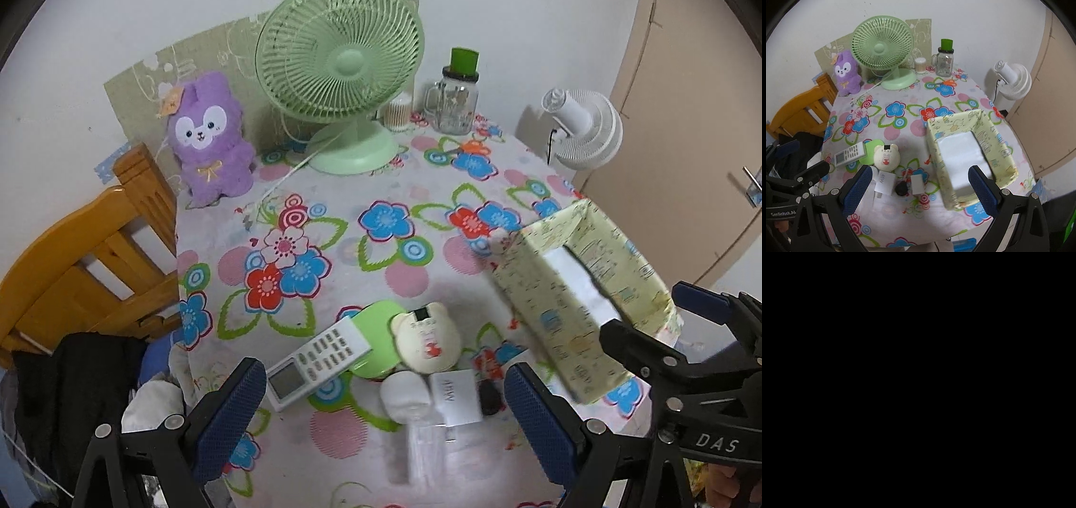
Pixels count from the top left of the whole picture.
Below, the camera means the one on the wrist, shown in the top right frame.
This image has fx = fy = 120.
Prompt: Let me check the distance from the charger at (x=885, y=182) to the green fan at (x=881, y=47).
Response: around 38.6 cm

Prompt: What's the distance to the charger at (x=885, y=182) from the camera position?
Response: around 26.3 cm

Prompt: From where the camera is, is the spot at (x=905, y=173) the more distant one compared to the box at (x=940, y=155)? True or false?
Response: true

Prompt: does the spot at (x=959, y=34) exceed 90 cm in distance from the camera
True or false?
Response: false

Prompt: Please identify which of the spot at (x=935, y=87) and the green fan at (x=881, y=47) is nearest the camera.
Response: the green fan at (x=881, y=47)

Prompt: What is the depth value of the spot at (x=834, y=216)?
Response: around 4.3 cm

